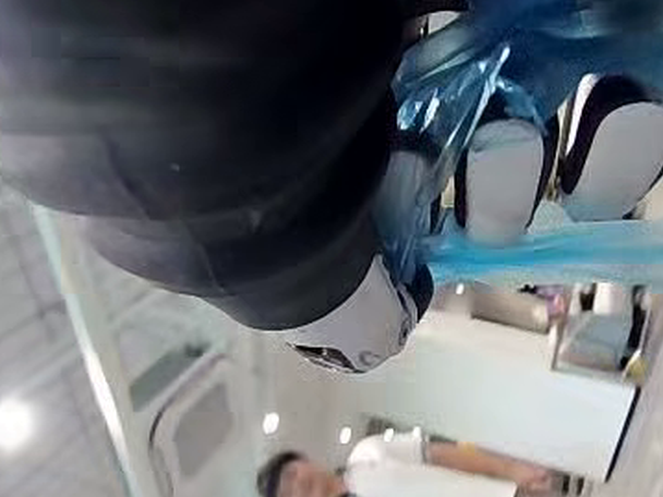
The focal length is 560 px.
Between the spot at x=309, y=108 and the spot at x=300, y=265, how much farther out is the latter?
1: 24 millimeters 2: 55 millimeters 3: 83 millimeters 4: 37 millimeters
1
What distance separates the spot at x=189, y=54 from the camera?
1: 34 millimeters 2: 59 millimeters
2
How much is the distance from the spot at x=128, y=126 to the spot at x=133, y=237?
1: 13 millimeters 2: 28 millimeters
2
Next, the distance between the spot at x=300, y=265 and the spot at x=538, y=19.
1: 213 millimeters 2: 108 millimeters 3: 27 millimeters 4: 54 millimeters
4
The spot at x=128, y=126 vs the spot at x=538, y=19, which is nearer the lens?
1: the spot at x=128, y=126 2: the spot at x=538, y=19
1
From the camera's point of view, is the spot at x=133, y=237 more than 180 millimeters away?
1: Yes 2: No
2
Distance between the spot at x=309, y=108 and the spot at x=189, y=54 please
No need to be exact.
15 millimeters
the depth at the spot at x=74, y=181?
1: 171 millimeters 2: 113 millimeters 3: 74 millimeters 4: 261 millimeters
3
